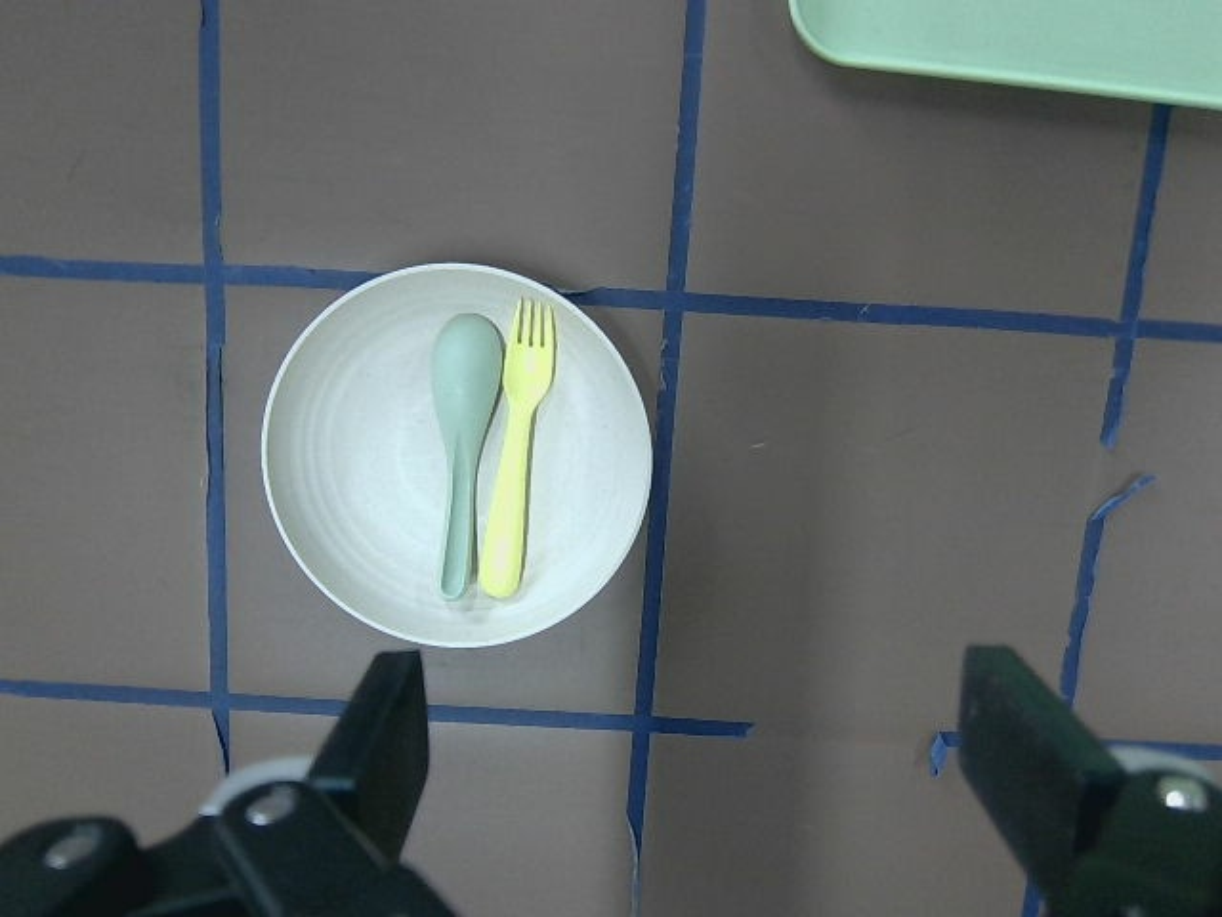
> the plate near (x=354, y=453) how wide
0.198m
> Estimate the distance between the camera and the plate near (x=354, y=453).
0.476m
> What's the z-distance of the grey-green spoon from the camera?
0.457m
